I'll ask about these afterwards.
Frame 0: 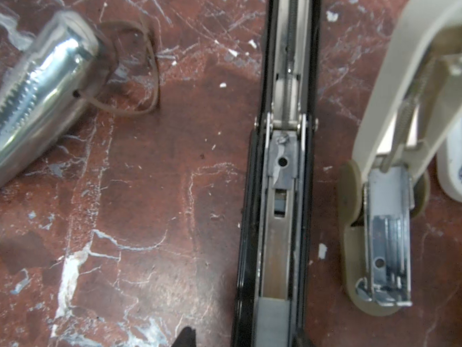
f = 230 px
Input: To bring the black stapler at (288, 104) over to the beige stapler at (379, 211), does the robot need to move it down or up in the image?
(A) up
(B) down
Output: B
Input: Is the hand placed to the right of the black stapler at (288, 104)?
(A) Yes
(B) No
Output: B
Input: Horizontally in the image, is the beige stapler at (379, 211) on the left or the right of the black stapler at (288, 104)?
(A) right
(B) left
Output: A
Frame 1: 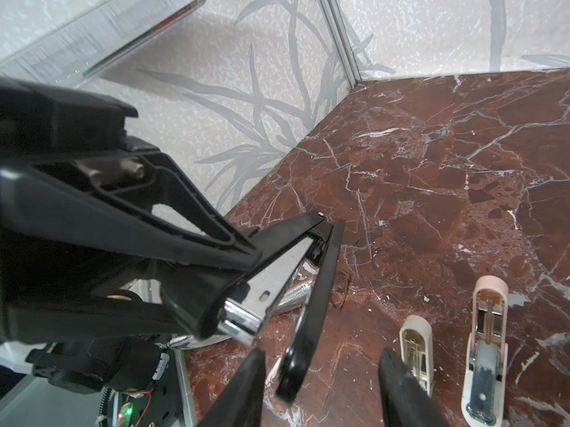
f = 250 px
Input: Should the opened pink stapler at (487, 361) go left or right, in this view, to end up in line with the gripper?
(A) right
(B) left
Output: B
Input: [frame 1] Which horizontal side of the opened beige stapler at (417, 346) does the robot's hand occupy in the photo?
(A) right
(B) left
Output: B
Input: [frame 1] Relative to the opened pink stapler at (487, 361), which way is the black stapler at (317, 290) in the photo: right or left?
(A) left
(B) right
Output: A
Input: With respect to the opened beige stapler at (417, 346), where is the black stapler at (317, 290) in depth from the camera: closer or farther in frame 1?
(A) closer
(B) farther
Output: A
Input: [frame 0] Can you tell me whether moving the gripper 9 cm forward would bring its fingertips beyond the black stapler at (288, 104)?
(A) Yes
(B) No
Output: A
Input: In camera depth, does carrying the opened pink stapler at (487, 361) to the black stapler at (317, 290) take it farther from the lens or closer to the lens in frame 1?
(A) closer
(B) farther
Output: A
